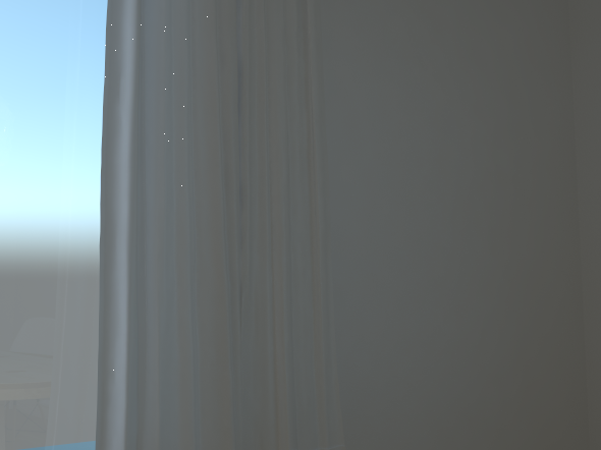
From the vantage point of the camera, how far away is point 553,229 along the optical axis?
356 cm

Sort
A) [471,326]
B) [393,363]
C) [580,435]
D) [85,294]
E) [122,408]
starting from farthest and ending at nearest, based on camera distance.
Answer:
1. [580,435]
2. [471,326]
3. [393,363]
4. [85,294]
5. [122,408]

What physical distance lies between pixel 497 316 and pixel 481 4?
3.78 feet

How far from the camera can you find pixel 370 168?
2952 millimetres

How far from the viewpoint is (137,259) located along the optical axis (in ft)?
7.53

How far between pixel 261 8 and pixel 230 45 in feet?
0.61

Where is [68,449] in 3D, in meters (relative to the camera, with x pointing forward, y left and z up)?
(2.34, 0.60, -0.58)

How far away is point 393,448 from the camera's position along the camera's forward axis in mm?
2948

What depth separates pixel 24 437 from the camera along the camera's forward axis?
227cm

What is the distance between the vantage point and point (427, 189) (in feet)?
10.2

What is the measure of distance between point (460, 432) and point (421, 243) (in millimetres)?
659

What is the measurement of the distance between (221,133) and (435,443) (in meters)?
1.32

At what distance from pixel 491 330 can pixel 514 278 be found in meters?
0.23

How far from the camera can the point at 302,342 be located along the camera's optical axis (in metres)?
2.63

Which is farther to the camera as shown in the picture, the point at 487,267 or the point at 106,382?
the point at 487,267

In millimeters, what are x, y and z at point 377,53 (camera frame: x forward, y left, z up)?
(3003, -257, 575)

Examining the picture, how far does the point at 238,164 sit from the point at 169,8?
0.46 metres

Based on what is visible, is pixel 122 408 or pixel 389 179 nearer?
pixel 122 408

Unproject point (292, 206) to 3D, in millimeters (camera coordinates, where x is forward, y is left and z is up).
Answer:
(2655, 23, 56)

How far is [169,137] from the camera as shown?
2.36 meters

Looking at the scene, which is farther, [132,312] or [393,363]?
[393,363]

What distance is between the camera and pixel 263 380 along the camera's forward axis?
99.3 inches

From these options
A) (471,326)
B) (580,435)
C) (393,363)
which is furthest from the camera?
(580,435)
